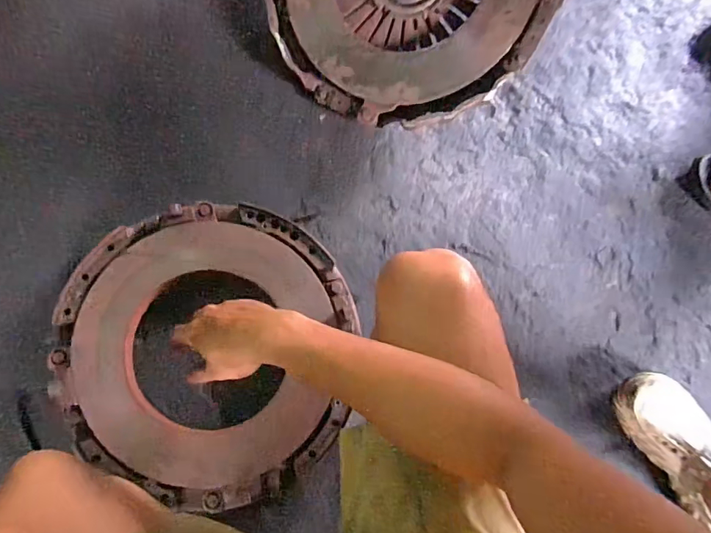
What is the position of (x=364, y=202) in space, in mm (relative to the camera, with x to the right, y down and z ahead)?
(12, -107, 812)

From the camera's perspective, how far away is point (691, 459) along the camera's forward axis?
71.3cm

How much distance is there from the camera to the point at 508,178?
2.844 feet

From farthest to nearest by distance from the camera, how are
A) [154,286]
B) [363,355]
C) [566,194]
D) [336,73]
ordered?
[566,194] → [336,73] → [154,286] → [363,355]

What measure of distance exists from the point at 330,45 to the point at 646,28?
62.9cm

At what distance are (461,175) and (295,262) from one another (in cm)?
34.1

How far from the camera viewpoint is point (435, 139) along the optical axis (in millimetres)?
867

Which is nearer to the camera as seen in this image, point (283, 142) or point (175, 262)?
point (175, 262)

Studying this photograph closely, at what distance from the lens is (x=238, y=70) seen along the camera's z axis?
0.84 meters

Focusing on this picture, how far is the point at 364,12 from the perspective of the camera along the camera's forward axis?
813 millimetres

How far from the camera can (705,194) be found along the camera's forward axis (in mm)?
886

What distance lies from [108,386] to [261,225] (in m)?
0.34

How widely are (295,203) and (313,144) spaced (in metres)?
0.11

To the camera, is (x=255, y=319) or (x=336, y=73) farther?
(x=336, y=73)

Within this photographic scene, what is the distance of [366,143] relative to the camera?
840 mm

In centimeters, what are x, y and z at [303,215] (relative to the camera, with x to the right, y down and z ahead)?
(-9.1, -8.4, 79.8)

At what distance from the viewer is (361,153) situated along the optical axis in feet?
2.73

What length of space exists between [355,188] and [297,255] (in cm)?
16.2

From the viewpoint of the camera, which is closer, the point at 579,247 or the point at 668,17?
the point at 579,247

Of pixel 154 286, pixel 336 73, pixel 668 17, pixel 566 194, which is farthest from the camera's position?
pixel 668 17

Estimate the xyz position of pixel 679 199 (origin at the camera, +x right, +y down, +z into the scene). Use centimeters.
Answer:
(57.3, -11.5, 89.1)

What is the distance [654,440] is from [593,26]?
2.477 feet

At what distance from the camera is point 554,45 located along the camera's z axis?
3.084 ft
